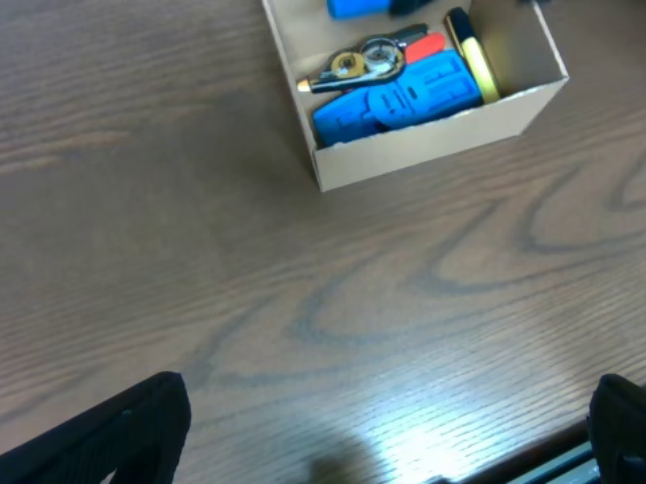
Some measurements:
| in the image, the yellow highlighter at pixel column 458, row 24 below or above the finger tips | above |
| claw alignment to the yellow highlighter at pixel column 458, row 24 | right 0.07 m and up 0.08 m |
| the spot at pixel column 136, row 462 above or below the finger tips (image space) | below |
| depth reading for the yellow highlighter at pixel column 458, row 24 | 0.40 m |
